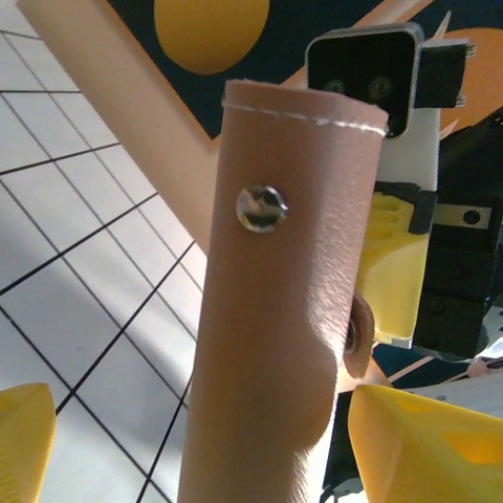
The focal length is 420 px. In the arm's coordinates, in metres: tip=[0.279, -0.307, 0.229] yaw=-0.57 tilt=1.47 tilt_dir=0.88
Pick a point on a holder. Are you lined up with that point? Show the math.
Holder: pixel (290, 293)
Going straight down, the gripper lands at: (200, 404)
Offset right in the image ≈ -0.014 m, after correcting for the viewing angle (in raw pixels, the point is right of the landing spot)
Offset up in the image ≈ -0.001 m
Image right, in the arm's axes = (cos(yaw), sin(yaw)) = (cos(-0.57), sin(-0.57)) = (0.842, -0.540)
Image up, in the arm's axes = (-sin(yaw), cos(yaw)) = (0.540, 0.842)
Move = offset right * image right + offset up * image up = -0.014 * (0.842, -0.540) + (-0.001) * (0.540, 0.842) = (-0.012, 0.007) m
New position = tip + move = (0.279, -0.307) + (-0.012, 0.007) = (0.267, -0.300) m
Distance to move = sqrt((-0.012)^2 + 0.007^2) = 0.014 m
Lined up (within 0.02 m)? 0.014 < 0.02, so yes
